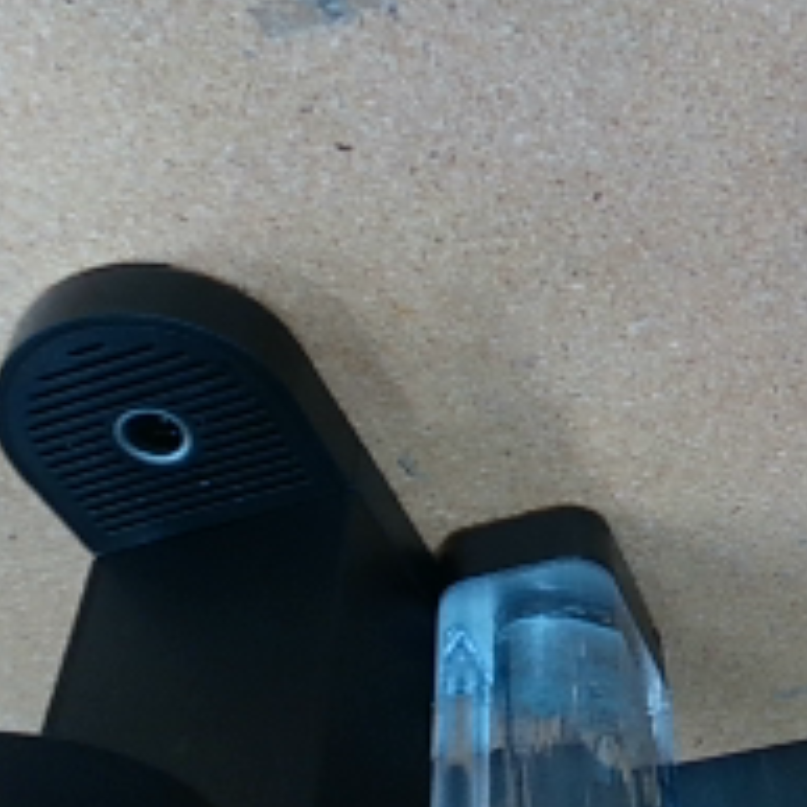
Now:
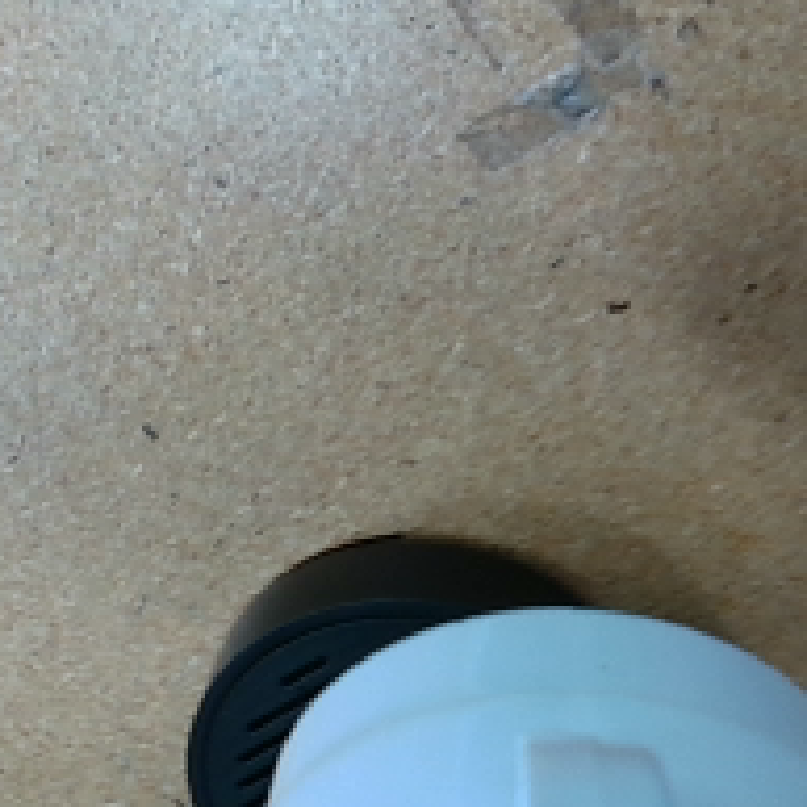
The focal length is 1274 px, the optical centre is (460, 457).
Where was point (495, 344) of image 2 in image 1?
[254, 153]
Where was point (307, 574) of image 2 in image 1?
[97, 281]
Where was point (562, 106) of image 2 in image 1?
[325, 8]
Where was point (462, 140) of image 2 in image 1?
[250, 12]
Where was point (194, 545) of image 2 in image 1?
[10, 242]
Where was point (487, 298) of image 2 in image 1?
[253, 121]
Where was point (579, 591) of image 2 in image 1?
[289, 325]
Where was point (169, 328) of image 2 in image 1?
[13, 90]
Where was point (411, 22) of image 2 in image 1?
out of view
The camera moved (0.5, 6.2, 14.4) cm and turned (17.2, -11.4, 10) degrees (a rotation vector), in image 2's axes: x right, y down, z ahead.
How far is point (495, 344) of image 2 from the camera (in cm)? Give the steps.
Same point in image 1: (254, 153)
Lens distortion: small
With the camera's turn undone = (254, 153) rotated by (-17.2, 11.4, -10) degrees = (497, 559)
Disparity in y = 559 - 344 = 215 px
Pixels from centre = 559 - 457 = 102 px
Depth = (focal length * move down - pixels from centre * move ahead) / disparity = (1274 * 6.2 - 102 * 14.4) / 215 = (7898.8 - 1468.8) / 215 = 6430 / 215 = 29.9 cm
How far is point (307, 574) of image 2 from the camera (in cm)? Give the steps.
Same point in image 1: (97, 281)
Lens distortion: small
With the camera's turn undone = (97, 281) rotated by (-17.2, 11.4, -10) degrees = (367, 708)
Disparity in y = 708 - 574 = 134 px
Pixels from centre = 708 - 457 = 251 px
Depth = (focal length * move down - pixels from centre * move ahead) / disparity = (1274 * 6.2 - 251 * 14.4) / 134 = (7898.8 - 3614.4) / 134 = 4284.4 / 134 = 32.0 cm
